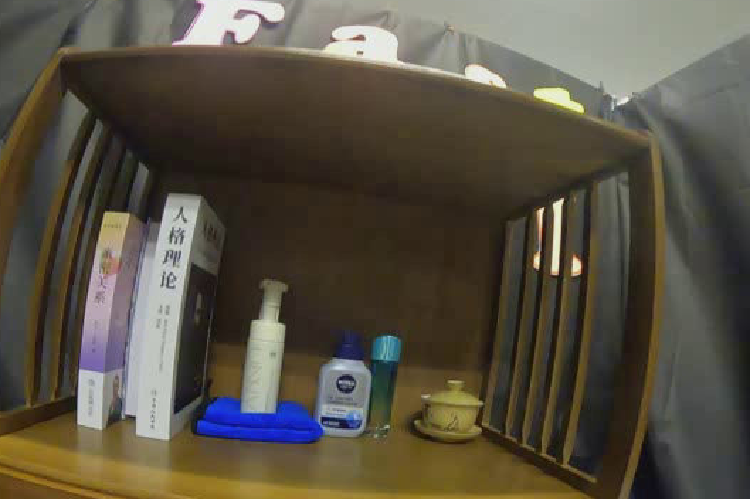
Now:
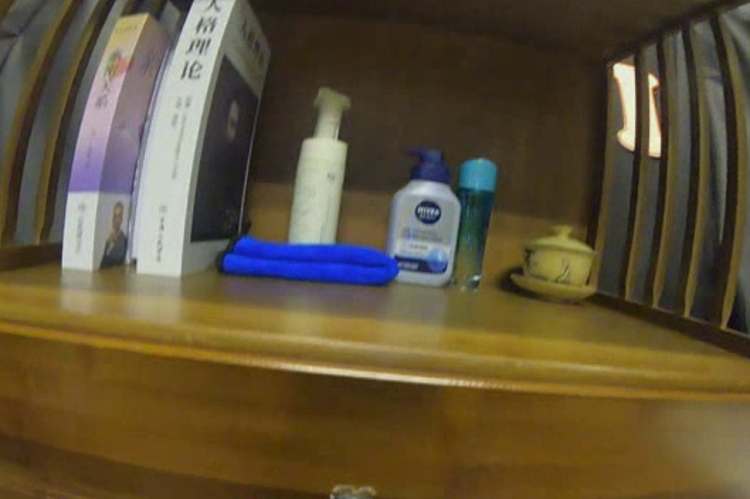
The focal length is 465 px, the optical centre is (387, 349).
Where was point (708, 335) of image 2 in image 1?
[554, 470]
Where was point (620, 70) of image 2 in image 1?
[515, 229]
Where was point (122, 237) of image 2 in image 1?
[119, 400]
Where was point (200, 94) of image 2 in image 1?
[176, 302]
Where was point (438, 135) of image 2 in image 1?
[362, 295]
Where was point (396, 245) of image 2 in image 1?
[322, 409]
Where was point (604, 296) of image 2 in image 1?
[491, 432]
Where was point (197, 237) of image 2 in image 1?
[178, 408]
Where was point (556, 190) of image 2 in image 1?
[458, 339]
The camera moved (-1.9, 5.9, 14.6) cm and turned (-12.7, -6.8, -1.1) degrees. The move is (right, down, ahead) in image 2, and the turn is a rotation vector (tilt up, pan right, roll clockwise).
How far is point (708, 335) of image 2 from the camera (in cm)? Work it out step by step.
Same point in image 1: (554, 470)
Lens distortion: too large to triangulate
Depth ~ 30.0 cm
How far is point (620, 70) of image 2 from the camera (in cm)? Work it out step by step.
Same point in image 1: (515, 229)
Lens distortion: too large to triangulate
Depth ~ 42.1 cm
